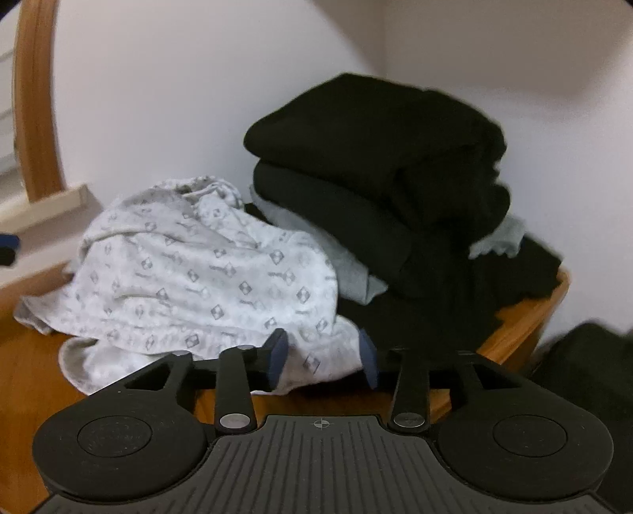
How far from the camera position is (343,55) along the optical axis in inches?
17.19

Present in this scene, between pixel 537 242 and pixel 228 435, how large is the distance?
0.39 m

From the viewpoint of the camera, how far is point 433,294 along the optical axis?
234 mm

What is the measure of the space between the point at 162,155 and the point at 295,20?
30.9cm

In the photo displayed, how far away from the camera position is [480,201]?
234mm

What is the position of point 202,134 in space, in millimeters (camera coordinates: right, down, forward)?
(-184, -195, 392)

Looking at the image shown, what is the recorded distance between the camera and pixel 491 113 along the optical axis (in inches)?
14.00

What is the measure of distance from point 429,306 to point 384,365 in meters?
0.16

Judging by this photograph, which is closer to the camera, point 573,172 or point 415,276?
point 415,276

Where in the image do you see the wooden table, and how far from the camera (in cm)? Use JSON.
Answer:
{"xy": [525, 312], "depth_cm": 24.0}

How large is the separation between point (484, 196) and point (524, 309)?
0.12m

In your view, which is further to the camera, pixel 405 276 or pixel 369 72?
pixel 369 72

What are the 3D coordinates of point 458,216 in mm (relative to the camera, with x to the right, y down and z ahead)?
(111, -40, 230)

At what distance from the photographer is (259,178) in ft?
1.27

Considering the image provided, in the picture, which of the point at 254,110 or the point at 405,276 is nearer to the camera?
the point at 405,276

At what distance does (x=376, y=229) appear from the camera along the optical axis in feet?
0.80

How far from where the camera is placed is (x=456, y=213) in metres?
0.23

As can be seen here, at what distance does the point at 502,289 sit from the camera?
0.821 ft
